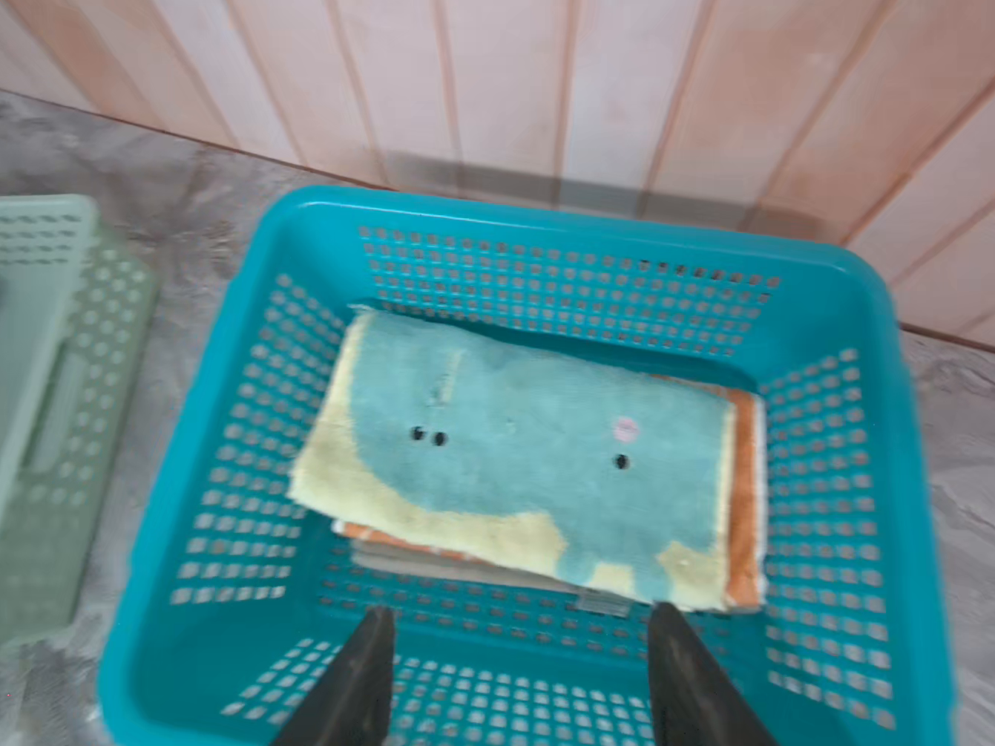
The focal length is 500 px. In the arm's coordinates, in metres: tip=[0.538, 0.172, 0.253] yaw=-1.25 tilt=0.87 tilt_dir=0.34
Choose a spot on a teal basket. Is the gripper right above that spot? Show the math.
Teal basket: at (521, 673)
Going straight down, the gripper lands at: (526, 591)
Gap right in the picture: about -0.003 m
Gap up in the picture: about -0.039 m
Picture right, in the arm's axes = (cos(yaw), sin(yaw)) = (cos(-1.25), sin(-1.25)) = (0.315, -0.949)
Picture up, in the arm's axes = (-sin(yaw), cos(yaw)) = (0.949, 0.315)
Move = gap right * picture right + gap up * picture up = -0.003 * (0.315, -0.949) + (-0.039) * (0.949, 0.315) = (-0.038, -0.009) m
New position = tip + move = (0.538, 0.172) + (-0.038, -0.009) = (0.500, 0.163) m
Length of the move = sqrt((-0.038)^2 + (-0.009)^2) = 0.039 m
Lined up (within 0.02 m)? 0.039 >= 0.02, so no
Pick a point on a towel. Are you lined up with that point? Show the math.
Towel: at (546, 462)
Going straight down, the gripper lands at: (526, 591)
Gap right in the picture: about 0.012 m
Gap up in the picture: about 0.069 m
Picture right, in the arm's axes = (cos(yaw), sin(yaw)) = (cos(-1.25), sin(-1.25)) = (0.315, -0.949)
Picture up, in the arm's axes = (-sin(yaw), cos(yaw)) = (0.949, 0.315)
Move = gap right * picture right + gap up * picture up = 0.012 * (0.315, -0.949) + 0.069 * (0.949, 0.315) = (0.069, 0.010) m
New position = tip + move = (0.538, 0.172) + (0.069, 0.010) = (0.607, 0.182) m
Length of the move = sqrt(0.069^2 + 0.010^2) = 0.070 m
Lined up (within 0.02 m)? 0.070 >= 0.02, so no
